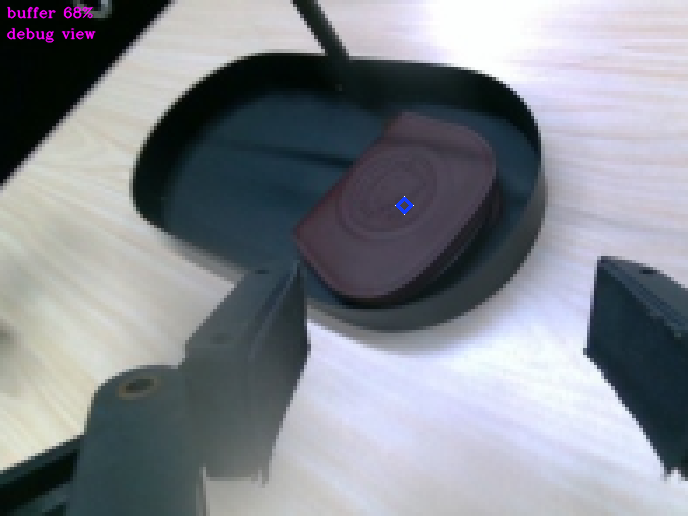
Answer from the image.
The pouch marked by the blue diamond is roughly 10.8 cm across.
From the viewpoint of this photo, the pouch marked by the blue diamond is 23.2 cm away.
